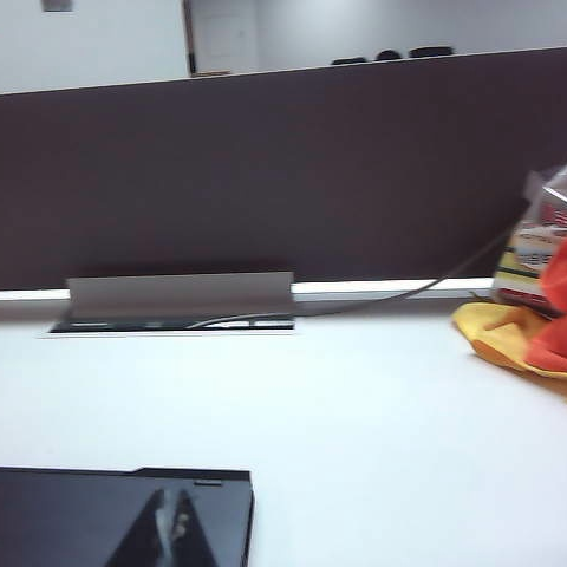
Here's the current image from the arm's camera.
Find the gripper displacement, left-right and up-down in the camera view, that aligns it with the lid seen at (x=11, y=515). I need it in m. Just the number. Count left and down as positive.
0.161, 0.305
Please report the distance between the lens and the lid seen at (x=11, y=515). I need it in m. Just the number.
0.433
